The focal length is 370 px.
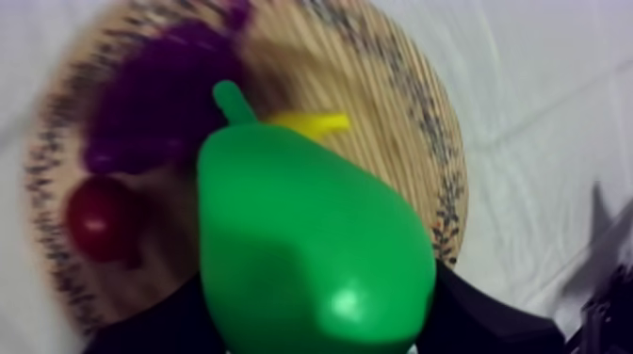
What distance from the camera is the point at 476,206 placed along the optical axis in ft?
0.93

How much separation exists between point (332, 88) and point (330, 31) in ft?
0.13

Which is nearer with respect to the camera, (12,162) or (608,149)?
(12,162)

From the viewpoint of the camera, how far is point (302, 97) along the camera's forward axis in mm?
238

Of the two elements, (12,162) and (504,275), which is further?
(504,275)

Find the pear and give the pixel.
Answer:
[311, 246]

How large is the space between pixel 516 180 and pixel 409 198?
116 millimetres

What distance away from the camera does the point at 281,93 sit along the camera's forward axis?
0.23m

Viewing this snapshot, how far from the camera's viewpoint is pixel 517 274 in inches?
12.07

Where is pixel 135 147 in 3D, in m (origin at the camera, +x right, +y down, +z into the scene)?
(-0.098, -0.018, 0.181)

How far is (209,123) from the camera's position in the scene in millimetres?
184

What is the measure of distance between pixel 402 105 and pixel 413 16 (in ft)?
0.23

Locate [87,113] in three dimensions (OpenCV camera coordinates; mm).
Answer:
(-150, -44, 201)

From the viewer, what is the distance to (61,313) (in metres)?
0.22

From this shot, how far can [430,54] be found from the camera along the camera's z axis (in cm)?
25.5

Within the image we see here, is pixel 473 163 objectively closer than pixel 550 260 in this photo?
Yes

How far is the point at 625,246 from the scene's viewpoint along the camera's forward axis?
35.6 cm

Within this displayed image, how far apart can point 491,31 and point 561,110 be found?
0.11 m
